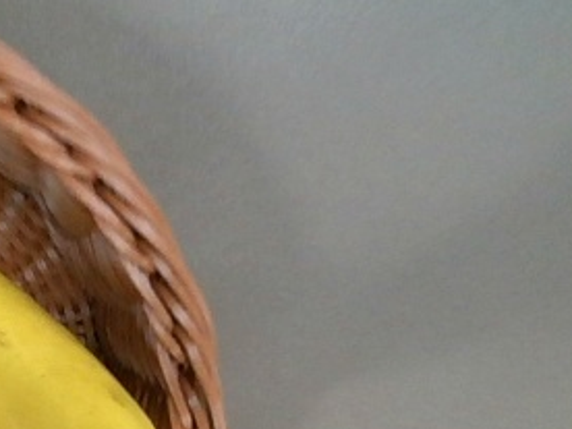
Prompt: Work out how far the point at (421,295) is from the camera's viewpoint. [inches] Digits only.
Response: 11.0

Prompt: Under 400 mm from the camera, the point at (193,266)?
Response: yes

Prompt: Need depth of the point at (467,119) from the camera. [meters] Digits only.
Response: 0.275

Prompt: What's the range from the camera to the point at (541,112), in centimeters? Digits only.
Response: 27.9

